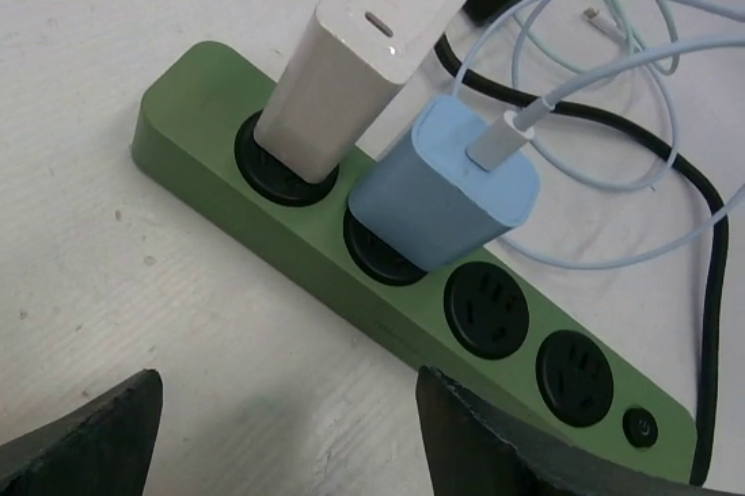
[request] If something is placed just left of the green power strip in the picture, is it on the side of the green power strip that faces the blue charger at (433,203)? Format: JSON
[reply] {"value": "no"}
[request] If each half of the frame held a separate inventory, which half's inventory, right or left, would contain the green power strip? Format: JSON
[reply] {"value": "left"}
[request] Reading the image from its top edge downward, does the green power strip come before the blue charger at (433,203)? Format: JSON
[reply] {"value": "yes"}
